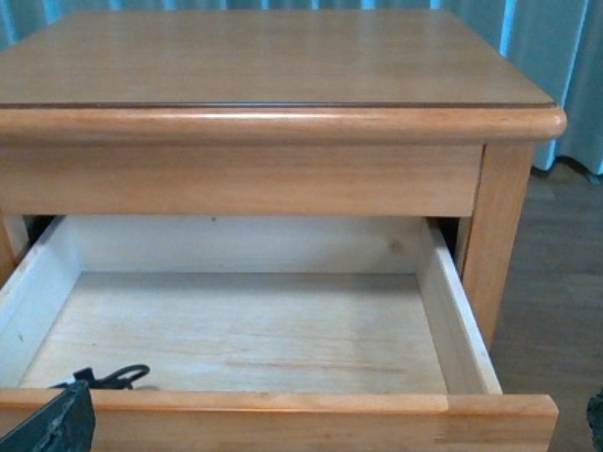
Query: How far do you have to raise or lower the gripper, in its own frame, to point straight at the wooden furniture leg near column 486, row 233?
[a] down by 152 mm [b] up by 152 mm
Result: [a] down by 152 mm
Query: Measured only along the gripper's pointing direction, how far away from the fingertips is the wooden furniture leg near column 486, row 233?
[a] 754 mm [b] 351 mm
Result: [b] 351 mm
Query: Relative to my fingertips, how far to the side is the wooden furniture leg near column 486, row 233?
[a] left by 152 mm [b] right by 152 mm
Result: [b] right by 152 mm
